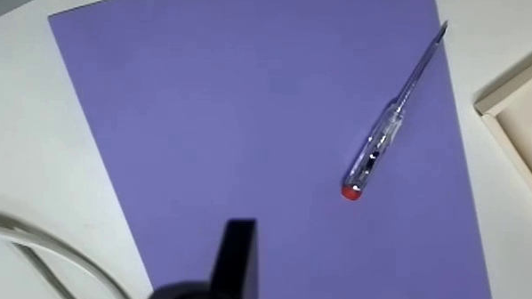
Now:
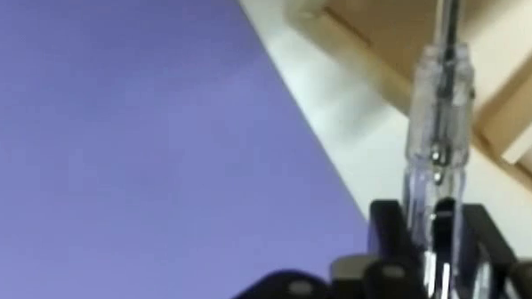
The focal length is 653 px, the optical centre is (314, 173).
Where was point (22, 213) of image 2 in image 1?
[325, 168]
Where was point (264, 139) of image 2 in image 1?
[445, 164]
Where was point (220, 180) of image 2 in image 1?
[418, 178]
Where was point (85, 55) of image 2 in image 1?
[384, 105]
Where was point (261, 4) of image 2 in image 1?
[465, 104]
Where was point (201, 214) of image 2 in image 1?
[403, 192]
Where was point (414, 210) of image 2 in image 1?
moved
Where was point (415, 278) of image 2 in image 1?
on the gripper
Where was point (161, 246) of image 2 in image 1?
[378, 203]
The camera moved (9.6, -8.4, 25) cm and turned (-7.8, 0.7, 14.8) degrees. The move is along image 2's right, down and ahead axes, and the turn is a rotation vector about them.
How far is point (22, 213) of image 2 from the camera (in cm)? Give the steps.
Same point in image 1: (325, 168)
Lens distortion: small
With the camera's turn undone = (325, 168) rotated by (7.8, -0.7, -14.8) degrees = (304, 78)
Disparity in x = 304 − 22 = 282 px
Pixels from centre = 304 − 314 = -10 px
Depth = (focal length × move right − pixels from centre × move ahead) ÷ disparity = (653 × 9.6 − (-10) × 25) ÷ 282 = (6268.8 − (-250)) ÷ 282 = 6518.8 ÷ 282 = 23.1 cm
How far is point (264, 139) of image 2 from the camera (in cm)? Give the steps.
Same point in image 1: (445, 164)
Lens distortion: small
With the camera's turn undone = (445, 164) rotated by (7.8, -0.7, -14.8) degrees = (420, 43)
Disparity in x = 420 − 264 = 156 px
Pixels from centre = 420 − 314 = 106 px
Depth = (focal length × move right − pixels from centre × move ahead) ÷ disparity = (653 × 9.6 − 106 × 25) ÷ 156 = (6268.8 − 2650) ÷ 156 = 3618.8 ÷ 156 = 23.2 cm
